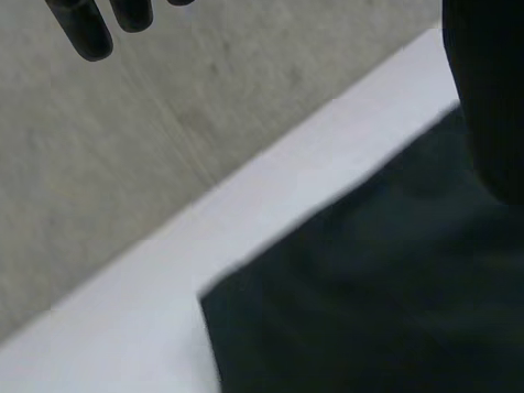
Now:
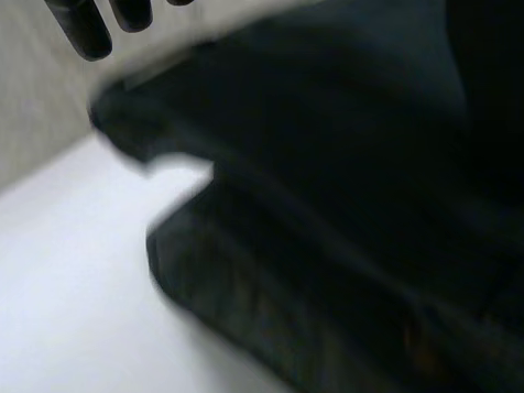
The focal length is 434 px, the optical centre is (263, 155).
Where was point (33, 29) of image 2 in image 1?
[161, 82]
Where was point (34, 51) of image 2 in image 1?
[162, 101]
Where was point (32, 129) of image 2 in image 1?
[160, 169]
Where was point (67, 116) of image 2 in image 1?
[188, 156]
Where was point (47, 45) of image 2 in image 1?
[172, 96]
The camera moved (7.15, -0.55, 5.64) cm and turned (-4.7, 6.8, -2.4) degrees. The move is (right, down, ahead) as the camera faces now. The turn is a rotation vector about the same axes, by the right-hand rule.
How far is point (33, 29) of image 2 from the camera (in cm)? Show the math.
Match in image 1: (161, 82)
Lens distortion: small
Without the rotation = (161, 82) rotated by (4.7, -6.8, 2.4) degrees = (107, 36)
Shift in x = 107 - 33 = 74 px
Pixels from centre = 107 - 263 = -156 px
Depth = (focal length * move right - pixels from centre * move ahead) / shift = (434 * 7.15 - (-156) * 5.64) / 74 = (3103.1 - (-879.84)) / 74 = 3982.94 / 74 = 53.8 cm
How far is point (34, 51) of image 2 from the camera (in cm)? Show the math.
Match in image 1: (162, 101)
Lens distortion: small
Without the rotation = (162, 101) rotated by (4.7, -6.8, 2.4) degrees = (107, 56)
Shift in x = 107 - 34 = 73 px
Pixels from centre = 107 - 263 = -156 px
Depth = (focal length * move right - pixels from centre * move ahead) / shift = (434 * 7.15 - (-156) * 5.64) / 73 = (3103.1 - (-879.84)) / 73 = 3982.94 / 73 = 54.6 cm
